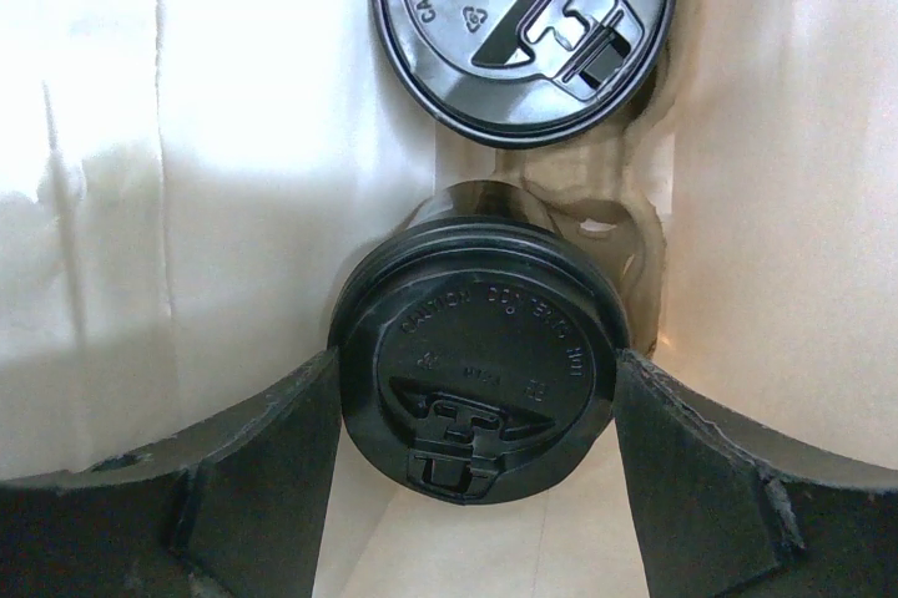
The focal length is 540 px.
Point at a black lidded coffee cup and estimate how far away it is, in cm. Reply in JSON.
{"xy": [478, 363], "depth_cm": 14.4}
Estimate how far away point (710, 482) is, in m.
0.084
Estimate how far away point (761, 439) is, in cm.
8.6
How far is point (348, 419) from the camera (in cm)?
14.8
